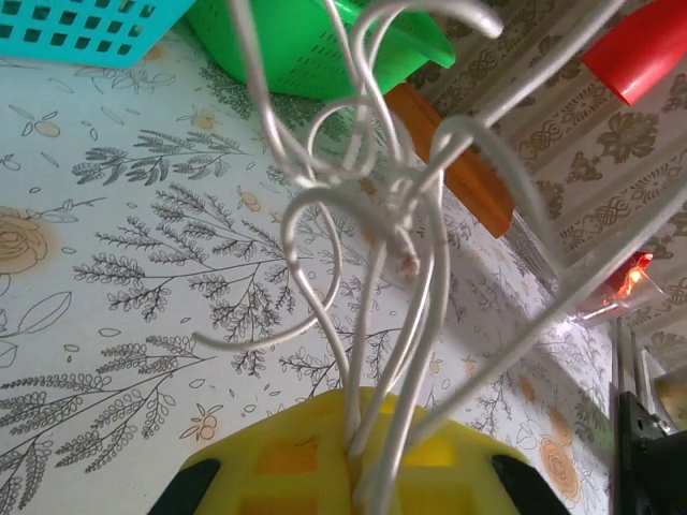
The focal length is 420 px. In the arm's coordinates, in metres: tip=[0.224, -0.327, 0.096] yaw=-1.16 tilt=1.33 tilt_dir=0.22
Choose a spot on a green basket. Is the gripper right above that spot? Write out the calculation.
Green basket: at (298, 45)
Spot straight below the gripper: (206, 504)
Offset right in the picture ≈ -0.029 m, ignoring height (the point only appears right of the landing spot because of the viewpoint)
Offset up in the picture ≈ 0.256 m
Picture right, in the arm's axes = (cos(yaw), sin(yaw)) = (cos(-1.16), sin(-1.16)) = (0.399, -0.917)
Picture up, in the arm's axes = (-sin(yaw), cos(yaw)) = (0.917, 0.399)
Move = offset right * picture right + offset up * picture up = -0.029 * (0.399, -0.917) + 0.256 * (0.917, 0.399) = (0.223, 0.129) m
Target = tip + move = (0.224, -0.327) + (0.223, 0.129) = (0.447, -0.198) m
Length of the move = sqrt(0.223^2 + 0.129^2) = 0.258 m
Lined up (within 0.02 m)? 0.258 >= 0.02, so no
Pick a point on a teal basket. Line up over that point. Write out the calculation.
Teal basket: at (97, 32)
Spot straight below the gripper: (206, 504)
Offset right in the picture ≈ -0.117 m
Offset up in the picture ≈ 0.172 m
Picture right, in the arm's axes = (cos(yaw), sin(yaw)) = (cos(-1.16), sin(-1.16)) = (0.399, -0.917)
Picture up, in the arm's axes = (-sin(yaw), cos(yaw)) = (0.917, 0.399)
Move = offset right * picture right + offset up * picture up = -0.117 * (0.399, -0.917) + 0.172 * (0.917, 0.399) = (0.111, 0.176) m
Target = tip + move = (0.224, -0.327) + (0.111, 0.176) = (0.335, -0.151) m
Length of the move = sqrt(0.111^2 + 0.176^2) = 0.208 m
Lined up before moving (within 0.02 m)? 0.208 >= 0.02, so no
